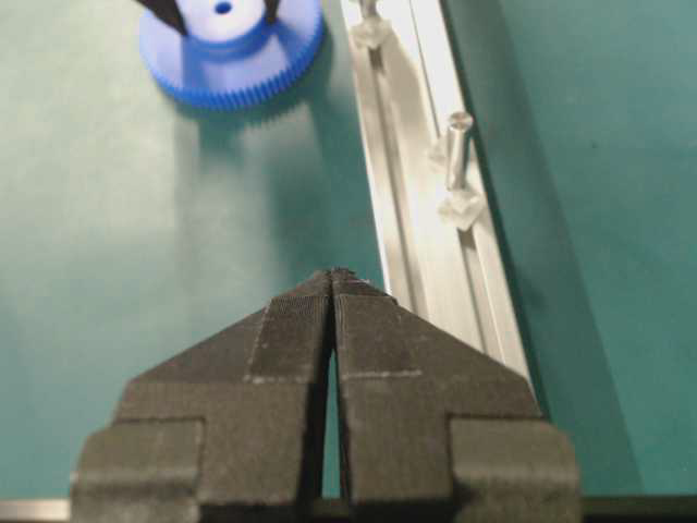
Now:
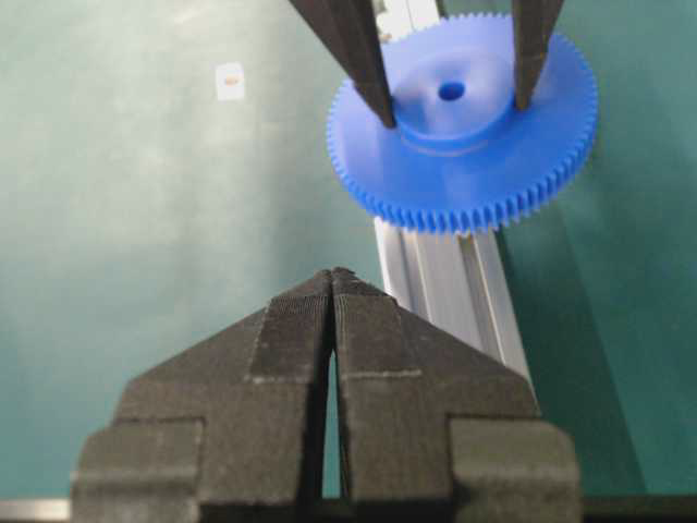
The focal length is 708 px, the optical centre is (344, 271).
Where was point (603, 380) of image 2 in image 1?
[601, 376]
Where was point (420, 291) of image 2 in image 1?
[422, 288]
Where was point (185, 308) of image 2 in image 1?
[187, 303]
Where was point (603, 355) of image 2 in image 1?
[601, 351]
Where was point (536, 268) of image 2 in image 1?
[536, 263]
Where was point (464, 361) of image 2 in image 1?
on the gripper
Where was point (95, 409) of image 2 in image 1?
[100, 404]
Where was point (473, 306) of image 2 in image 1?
[474, 304]
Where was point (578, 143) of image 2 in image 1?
moved
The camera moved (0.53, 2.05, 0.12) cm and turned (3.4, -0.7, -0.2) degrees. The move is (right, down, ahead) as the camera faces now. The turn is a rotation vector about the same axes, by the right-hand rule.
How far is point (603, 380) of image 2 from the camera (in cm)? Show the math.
In image 1: (601, 376)
Lens distortion: small
Corrected for the turn = (601, 376) rotated by (-3.4, 0.7, 0.2) degrees = (613, 421)
Shift in y = 421 - 380 = 41 px
Pixels from centre = 421 - 271 = 150 px
Depth = (focal length * move down - pixels from centre * move ahead) / shift = (708 * 2.05 - 150 * 0.12) / 41 = (1451.4 - 18) / 41 = 1433.4 / 41 = 35.0 cm
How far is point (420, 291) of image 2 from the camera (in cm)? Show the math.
In image 1: (422, 288)
Lens distortion: small
Corrected for the turn = (422, 288) rotated by (-3.4, 0.7, 0.2) degrees = (431, 330)
Shift in y = 330 - 291 = 39 px
Pixels from centre = 330 - 271 = 59 px
Depth = (focal length * move down - pixels from centre * move ahead) / shift = (708 * 2.05 - 59 * 0.12) / 39 = (1451.4 - 7.08) / 39 = 1444.32 / 39 = 37.0 cm
